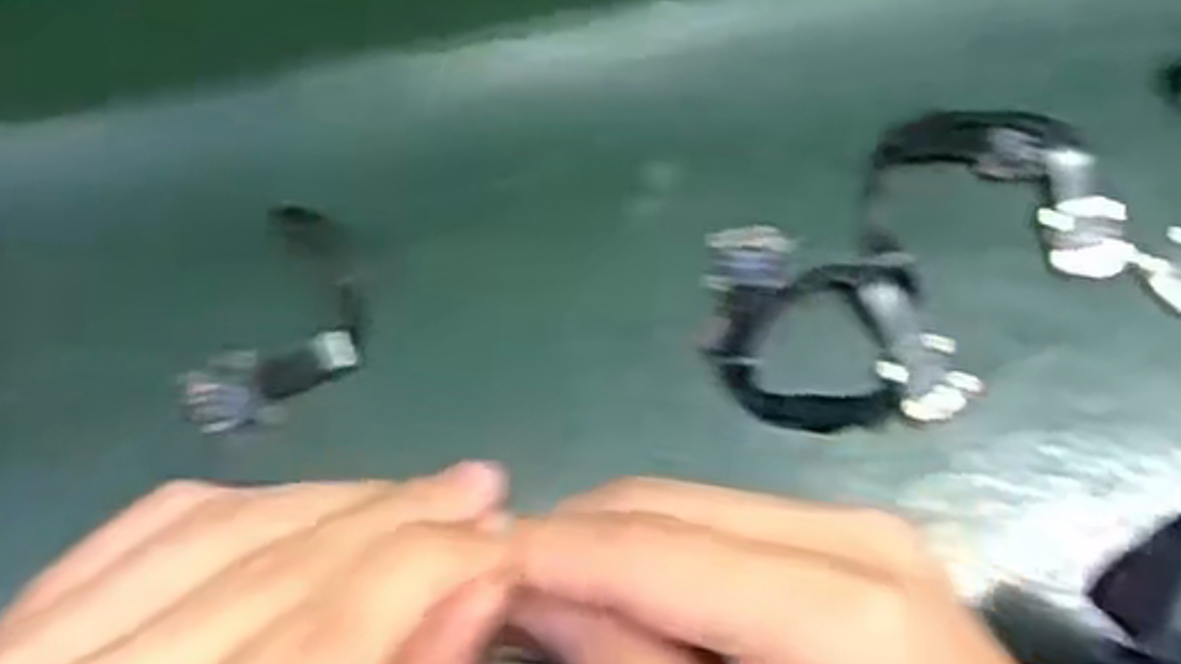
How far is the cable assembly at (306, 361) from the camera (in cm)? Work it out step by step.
Edges: (324, 212), (208, 436)
Physical size ≈ 6.8 cm
Size in the image = √((324 − 208)² + (436 − 212)²) = 252 px
Focal length ≈ 1510 px
Distance from the camera = focal length × physical size / size in the image = 1510 × 6.8 / 252 = 40.7 cm
